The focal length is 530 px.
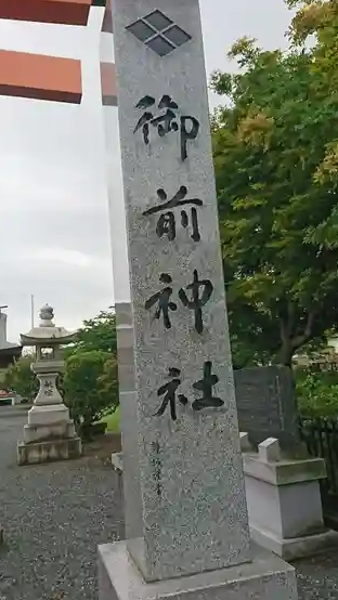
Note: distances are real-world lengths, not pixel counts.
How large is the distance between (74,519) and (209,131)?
5072 mm

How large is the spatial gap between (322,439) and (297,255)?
208cm

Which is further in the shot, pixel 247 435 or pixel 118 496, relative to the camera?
pixel 118 496

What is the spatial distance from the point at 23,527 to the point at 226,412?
180 inches

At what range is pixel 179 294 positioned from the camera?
7.98ft

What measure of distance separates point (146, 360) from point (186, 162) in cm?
97

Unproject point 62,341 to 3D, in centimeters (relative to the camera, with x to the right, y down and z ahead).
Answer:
(-240, 94, 1195)

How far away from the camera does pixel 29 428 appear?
1120 centimetres

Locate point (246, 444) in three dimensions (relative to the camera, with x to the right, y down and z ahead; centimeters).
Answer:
(78, 146, 530)

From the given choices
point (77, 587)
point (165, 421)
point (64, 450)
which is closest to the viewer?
point (165, 421)

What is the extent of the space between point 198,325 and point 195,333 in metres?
0.04

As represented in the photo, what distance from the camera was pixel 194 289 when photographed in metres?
2.46

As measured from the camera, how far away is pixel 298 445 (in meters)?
4.62

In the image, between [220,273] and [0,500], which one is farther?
[0,500]

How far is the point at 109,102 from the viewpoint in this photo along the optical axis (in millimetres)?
2755

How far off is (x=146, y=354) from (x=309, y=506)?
2.94 meters

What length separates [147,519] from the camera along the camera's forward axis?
225 centimetres

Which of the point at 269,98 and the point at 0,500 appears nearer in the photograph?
the point at 269,98

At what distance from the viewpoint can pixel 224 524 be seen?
230 centimetres

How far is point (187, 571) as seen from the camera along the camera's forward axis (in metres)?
2.23

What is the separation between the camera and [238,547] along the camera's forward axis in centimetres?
229

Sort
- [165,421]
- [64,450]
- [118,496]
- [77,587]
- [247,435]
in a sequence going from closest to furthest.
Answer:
[165,421] < [77,587] < [247,435] < [118,496] < [64,450]

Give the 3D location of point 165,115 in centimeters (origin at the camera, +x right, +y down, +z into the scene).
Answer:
(-2, -89, 256)
